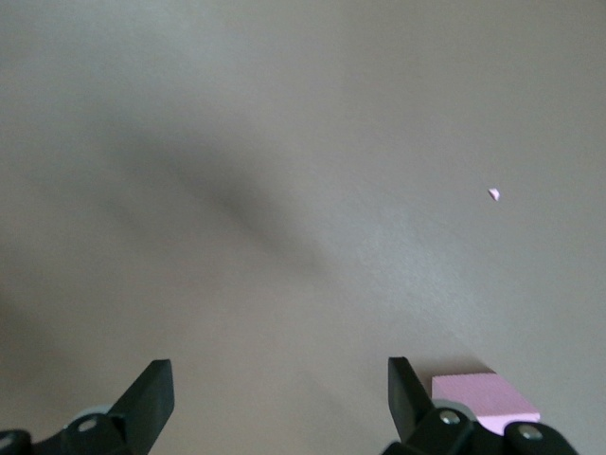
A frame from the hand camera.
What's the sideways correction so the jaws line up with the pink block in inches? right: 6.3 inches
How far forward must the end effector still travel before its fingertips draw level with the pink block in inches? 4.2 inches
